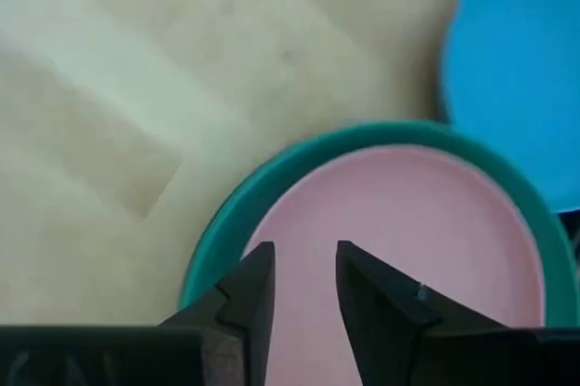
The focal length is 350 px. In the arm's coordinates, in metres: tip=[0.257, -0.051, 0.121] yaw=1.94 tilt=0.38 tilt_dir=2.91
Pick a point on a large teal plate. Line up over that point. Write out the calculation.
Large teal plate: at (217, 255)
Spot straight below the gripper: (254, 219)
Gap right in the image ≈ -0.021 m
Gap up in the image ≈ -0.020 m
Image right, in the arm's axes = (cos(yaw), sin(yaw)) = (cos(1.94), sin(1.94)) = (-0.361, 0.933)
Image up, in the arm's axes = (-sin(yaw), cos(yaw)) = (-0.933, -0.361)
Move = gap right * image right + gap up * image up = -0.021 * (-0.361, 0.933) + (-0.020) * (-0.933, -0.361) = (0.026, -0.012) m
Goal = tip + move = (0.257, -0.051) + (0.026, -0.012) = (0.283, -0.063) m
Length of the move = sqrt(0.026^2 + (-0.012)^2) = 0.029 m
Lined up already (within 0.02 m)? 0.029 >= 0.02, so no
